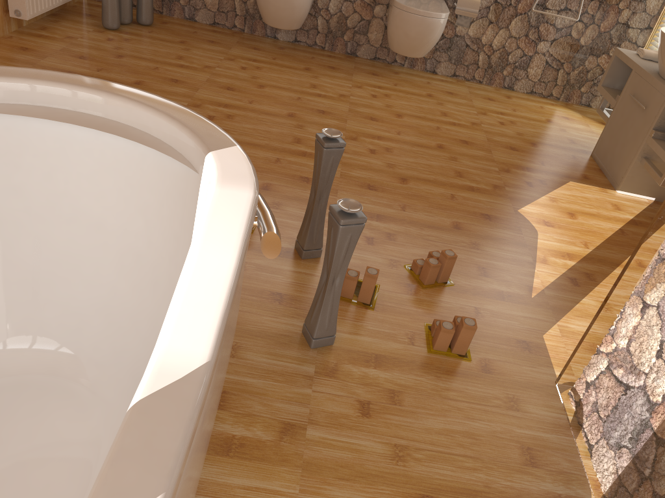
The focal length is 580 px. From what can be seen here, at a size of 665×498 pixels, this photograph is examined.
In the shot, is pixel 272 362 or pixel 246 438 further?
pixel 272 362

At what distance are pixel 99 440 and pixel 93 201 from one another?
1.79 feet

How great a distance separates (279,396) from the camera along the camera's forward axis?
1541 millimetres

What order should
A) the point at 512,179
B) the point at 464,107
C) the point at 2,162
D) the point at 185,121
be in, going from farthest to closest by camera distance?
the point at 464,107
the point at 512,179
the point at 2,162
the point at 185,121

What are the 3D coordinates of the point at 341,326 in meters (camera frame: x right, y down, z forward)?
(0.03, 0.24, 1.81)

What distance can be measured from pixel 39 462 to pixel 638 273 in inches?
58.0

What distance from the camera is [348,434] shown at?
4.87 feet

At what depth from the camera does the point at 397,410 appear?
5.18ft

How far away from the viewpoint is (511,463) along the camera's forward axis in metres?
1.51

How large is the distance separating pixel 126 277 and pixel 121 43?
8.67 feet

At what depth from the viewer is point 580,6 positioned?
3.83 meters

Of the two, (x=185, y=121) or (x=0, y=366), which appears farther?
(x=0, y=366)

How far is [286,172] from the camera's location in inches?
101

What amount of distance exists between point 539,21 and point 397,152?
185 centimetres

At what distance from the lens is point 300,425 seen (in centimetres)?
148

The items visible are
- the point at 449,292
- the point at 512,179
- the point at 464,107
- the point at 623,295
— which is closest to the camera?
the point at 623,295

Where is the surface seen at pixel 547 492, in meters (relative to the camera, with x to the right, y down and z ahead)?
(0.54, 0.62, 1.45)

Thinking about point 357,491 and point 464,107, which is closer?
point 357,491

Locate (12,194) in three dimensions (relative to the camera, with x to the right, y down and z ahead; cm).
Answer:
(-73, -12, 132)

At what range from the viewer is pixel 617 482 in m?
1.38

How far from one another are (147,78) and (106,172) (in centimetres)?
206

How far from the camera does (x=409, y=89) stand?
3875 millimetres

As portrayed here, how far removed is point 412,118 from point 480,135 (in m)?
0.42
